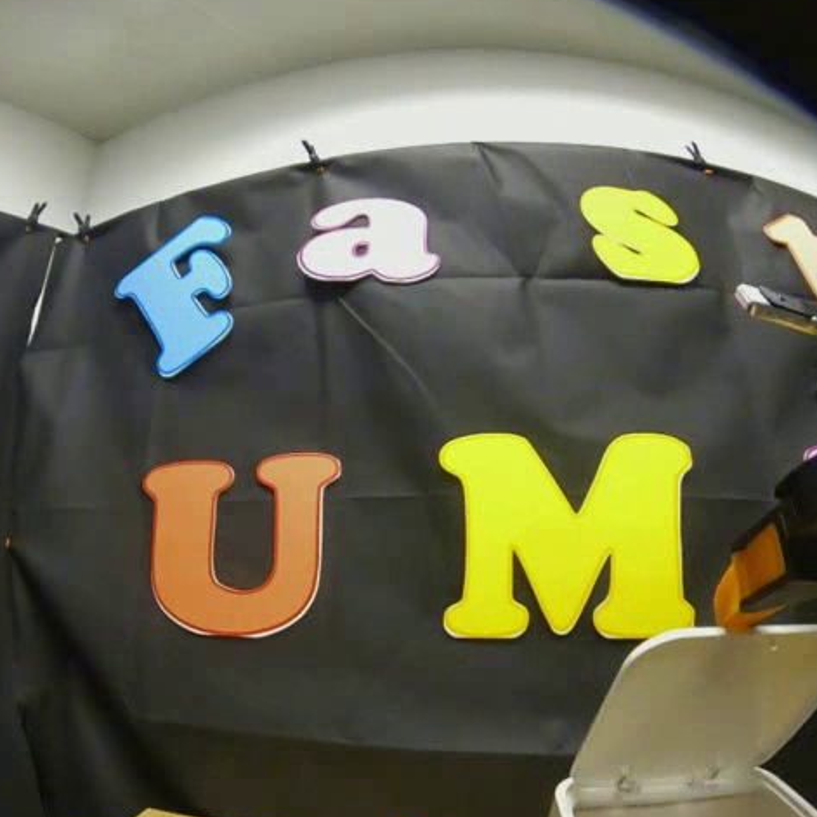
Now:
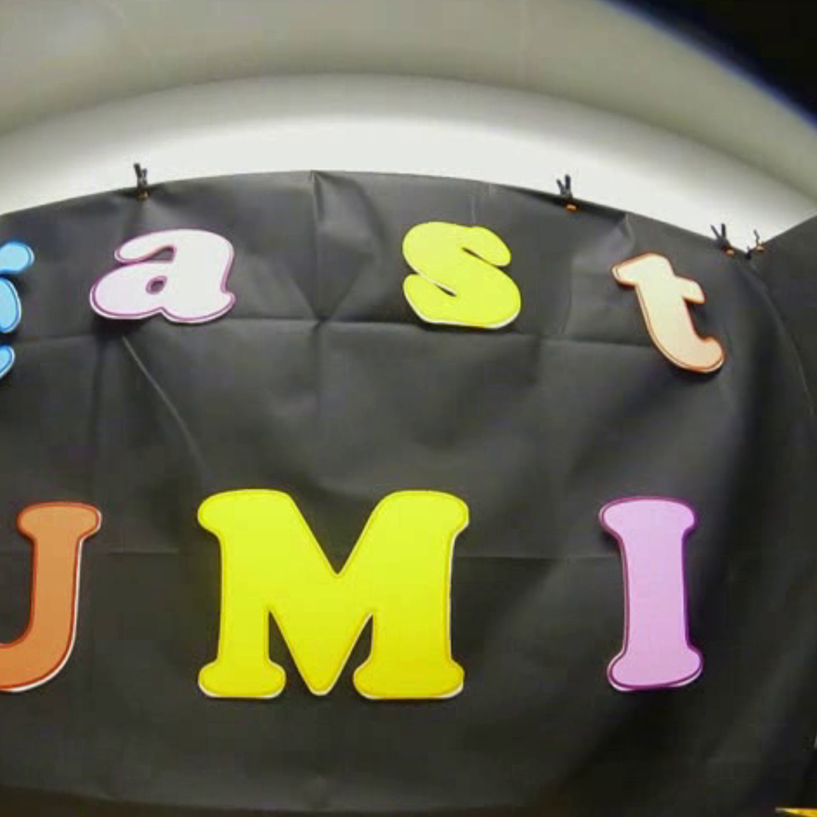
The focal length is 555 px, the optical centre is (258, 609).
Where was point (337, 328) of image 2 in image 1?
[541, 284]
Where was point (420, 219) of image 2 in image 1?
[588, 184]
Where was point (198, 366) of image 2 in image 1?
[419, 322]
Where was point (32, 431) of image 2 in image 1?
[259, 388]
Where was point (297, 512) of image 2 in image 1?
[535, 454]
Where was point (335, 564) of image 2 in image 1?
[574, 504]
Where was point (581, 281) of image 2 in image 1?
[742, 240]
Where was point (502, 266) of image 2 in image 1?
[672, 226]
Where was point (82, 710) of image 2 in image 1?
[324, 654]
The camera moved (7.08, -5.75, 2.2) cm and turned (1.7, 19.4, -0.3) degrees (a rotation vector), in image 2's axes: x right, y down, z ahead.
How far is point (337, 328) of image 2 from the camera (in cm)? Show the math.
Match in image 1: (541, 284)
Lens distortion: too large to triangulate
Depth by eye ≈ 64.6 cm
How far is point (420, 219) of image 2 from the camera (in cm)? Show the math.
Match in image 1: (588, 184)
Lens distortion: too large to triangulate
Depth by eye ≈ 64.2 cm
